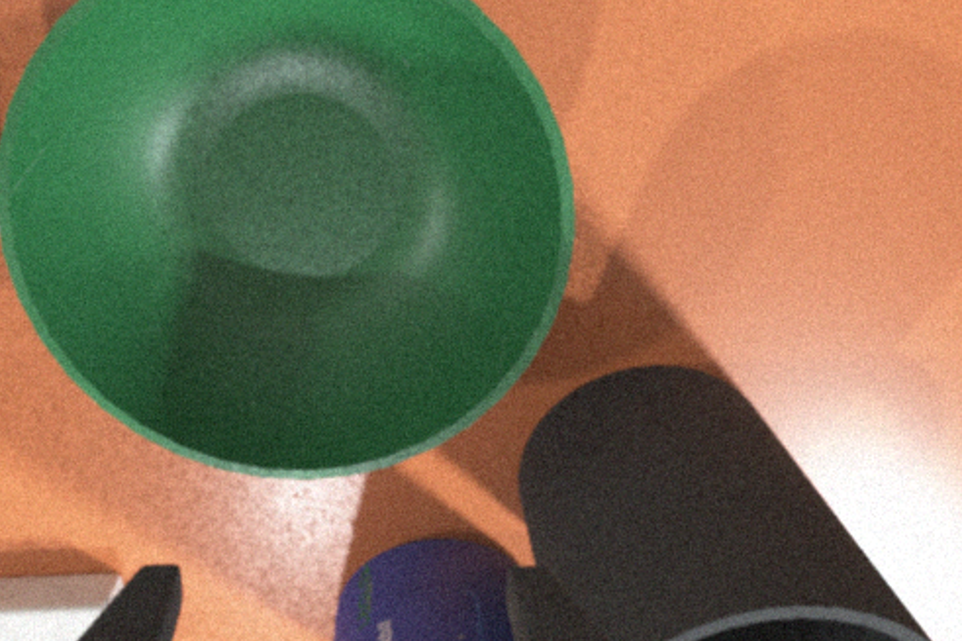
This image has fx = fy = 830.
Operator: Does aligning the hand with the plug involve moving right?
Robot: no
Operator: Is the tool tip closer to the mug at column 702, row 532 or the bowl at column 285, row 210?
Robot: mug
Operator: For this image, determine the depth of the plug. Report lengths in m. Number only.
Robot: 0.281
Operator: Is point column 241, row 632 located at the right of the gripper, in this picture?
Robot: no
